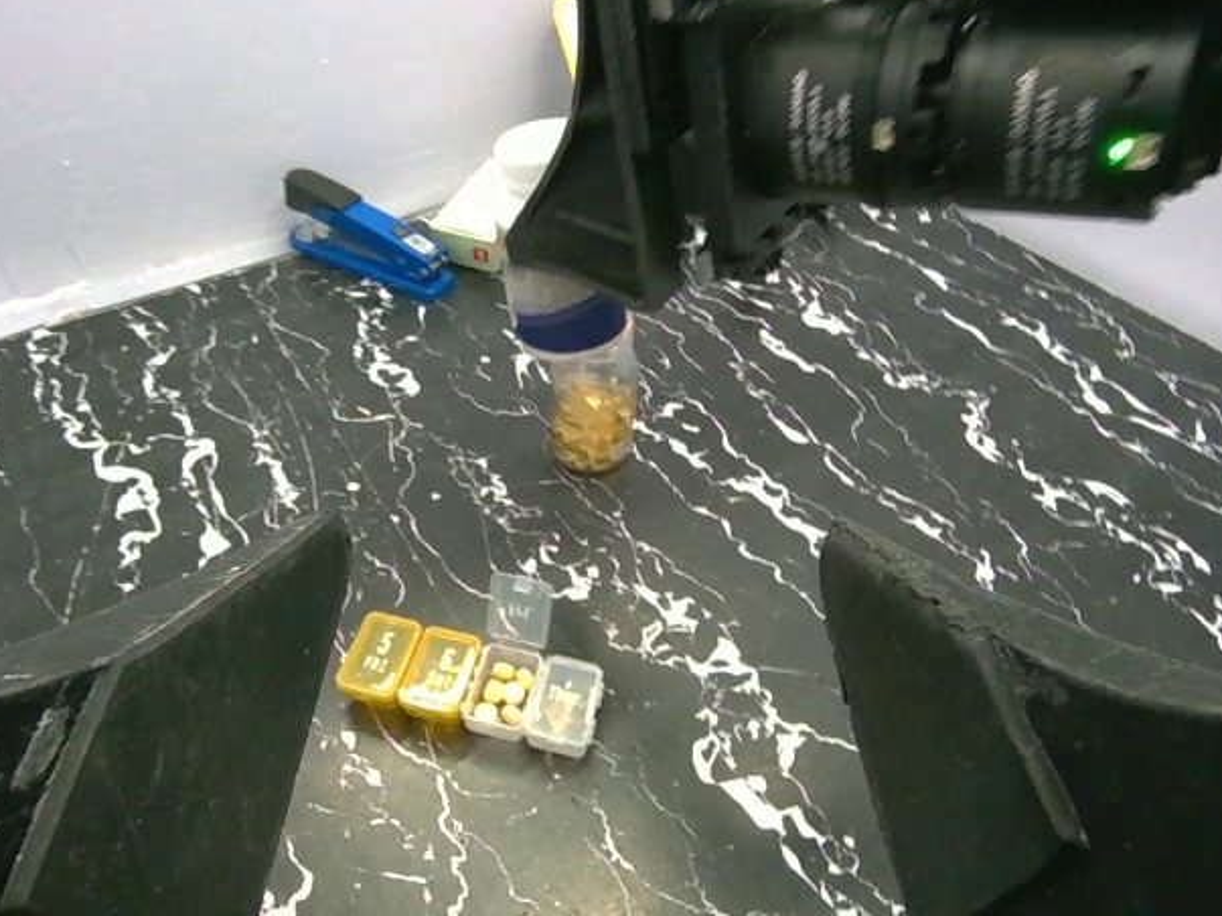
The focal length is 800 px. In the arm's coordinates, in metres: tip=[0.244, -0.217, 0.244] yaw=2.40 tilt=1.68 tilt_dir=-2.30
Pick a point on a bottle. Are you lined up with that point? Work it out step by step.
Bottle: at (570, 327)
Where the gripper would land if lowered vertically: (549, 911)
Gap right in the picture ~ -0.003 m
Gap up in the picture ~ 0.174 m
Picture right, in the arm's axes = (cos(yaw), sin(yaw)) = (cos(2.40), sin(2.40)) = (-0.737, 0.675)
Picture up, in the arm's axes = (-sin(yaw), cos(yaw)) = (-0.675, -0.737)
Move = gap right * picture right + gap up * picture up = -0.003 * (-0.737, 0.675) + 0.174 * (-0.675, -0.737) = (-0.115, -0.130) m
Target = tip + move = (0.244, -0.217) + (-0.115, -0.130) = (0.129, -0.347) m
Length of the move = sqrt((-0.115)**2 + (-0.130)**2) = 0.174 m
Lined up (within 0.02 m)? 0.174 >= 0.02, so no
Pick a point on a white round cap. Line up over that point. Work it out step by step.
White round cap: at (525, 150)
Where the gripper would land if lowered vertically: (549, 911)
Gap right in the picture ~ -0.023 m
Gap up in the picture ~ 0.192 m
Picture right, in the arm's axes = (cos(yaw), sin(yaw)) = (cos(2.40), sin(2.40)) = (-0.737, 0.675)
Picture up, in the arm's axes = (-sin(yaw), cos(yaw)) = (-0.675, -0.737)
Move = gap right * picture right + gap up * picture up = -0.023 * (-0.737, 0.675) + 0.192 * (-0.675, -0.737) = (-0.113, -0.157) m
Target = tip + move = (0.244, -0.217) + (-0.113, -0.157) = (0.131, -0.374) m
Length of the move = sqrt((-0.113)**2 + (-0.157)**2) = 0.193 m
Lined up before moving (within 0.02 m)? 0.193 >= 0.02, so no
